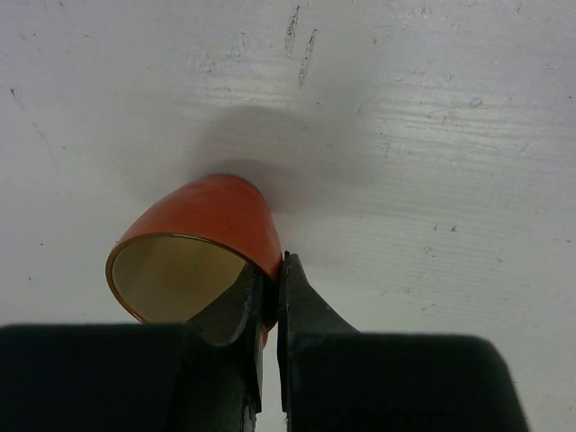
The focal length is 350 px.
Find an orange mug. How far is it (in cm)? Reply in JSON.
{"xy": [186, 249], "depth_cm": 16.2}
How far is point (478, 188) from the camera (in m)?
0.142
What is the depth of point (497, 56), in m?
0.112
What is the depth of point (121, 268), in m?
0.130
